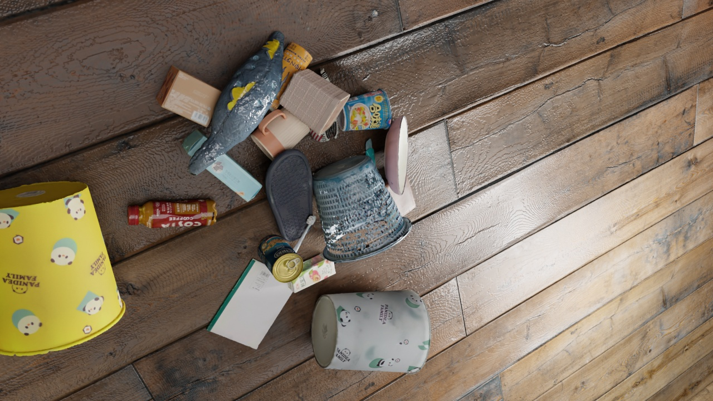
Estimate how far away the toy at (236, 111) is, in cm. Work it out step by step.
Opposite edges: (284, 37), (190, 173)
Actual size: about 32.2 cm
Size in pixels = sqrt((284 - 190)^2 + (173 - 37)^2) = 165 px
Focal length: about 510 px
Distance from the camera = focal length * actual size / size in pixels = 510 * 32.2 / 165 = 99.5 cm
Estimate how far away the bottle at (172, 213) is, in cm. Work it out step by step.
Opposite edges: (128, 215), (217, 212)
Actual size: about 18.9 cm
Size in pixels = sqrt((217 - 128)^2 + (215 - 212)^2) = 89 px
Distance from the camera = focal length * actual size / size in pixels = 510 * 18.9 / 89 = 108.3 cm
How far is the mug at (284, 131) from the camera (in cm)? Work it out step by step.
Opposite edges: (260, 149), (295, 116)
Actual size: about 10.4 cm
Size in pixels = sqrt((295 - 260)^2 + (149 - 116)^2) = 48 px
Distance from the camera = focal length * actual size / size in pixels = 510 * 10.4 / 48 = 110.5 cm
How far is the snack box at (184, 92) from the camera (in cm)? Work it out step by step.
Opposite edges: (162, 84), (214, 109)
Actual size: about 11.2 cm
Size in pixels = sqrt((214 - 162)^2 + (109 - 84)^2) = 58 px
Distance from the camera = focal length * actual size / size in pixels = 510 * 11.2 / 58 = 98.5 cm
